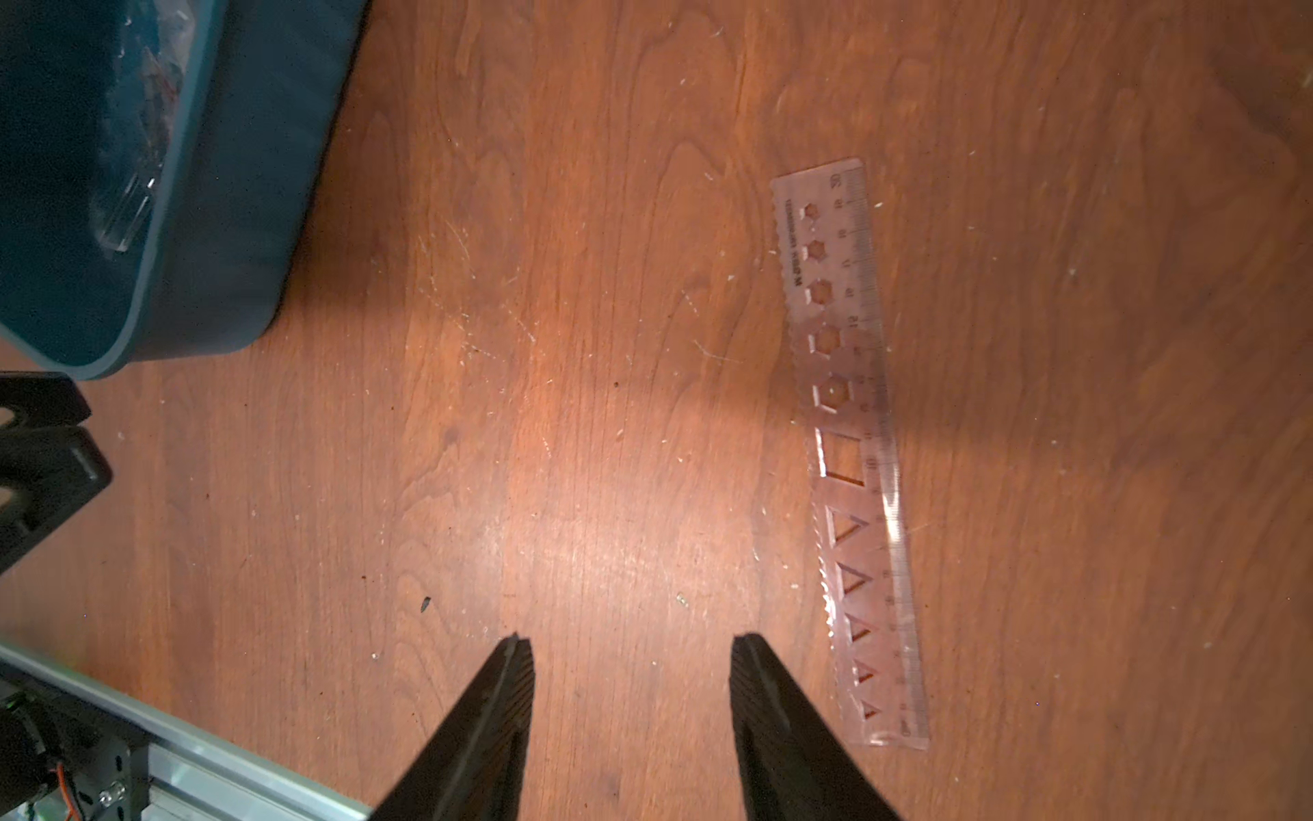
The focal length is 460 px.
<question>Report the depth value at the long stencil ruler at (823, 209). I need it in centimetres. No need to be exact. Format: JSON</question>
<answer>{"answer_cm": 17}</answer>
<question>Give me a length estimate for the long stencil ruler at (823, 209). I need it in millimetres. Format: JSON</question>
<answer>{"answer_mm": 210}</answer>
